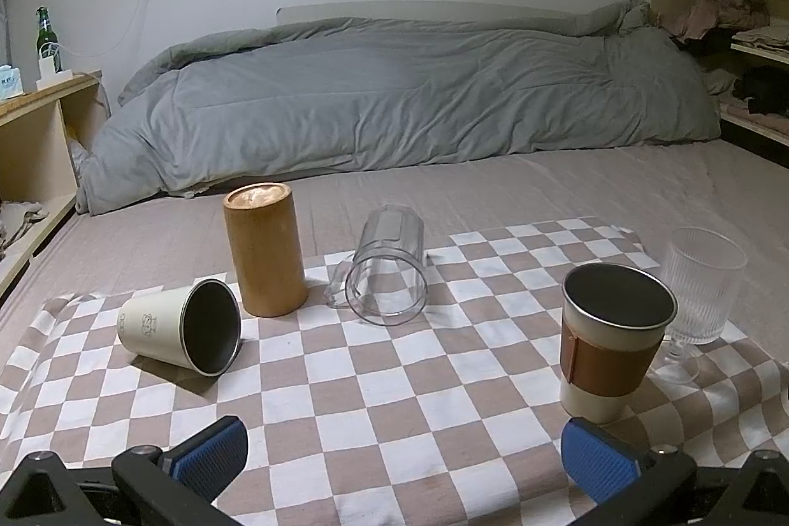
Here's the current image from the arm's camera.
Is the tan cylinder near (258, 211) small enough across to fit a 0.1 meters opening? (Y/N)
Y
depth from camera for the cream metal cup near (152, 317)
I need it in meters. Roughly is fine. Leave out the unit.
0.37
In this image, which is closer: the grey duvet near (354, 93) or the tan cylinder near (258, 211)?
tan cylinder
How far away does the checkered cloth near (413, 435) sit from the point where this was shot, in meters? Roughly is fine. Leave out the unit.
0.34
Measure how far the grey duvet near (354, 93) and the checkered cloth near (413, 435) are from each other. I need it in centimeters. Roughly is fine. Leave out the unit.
95
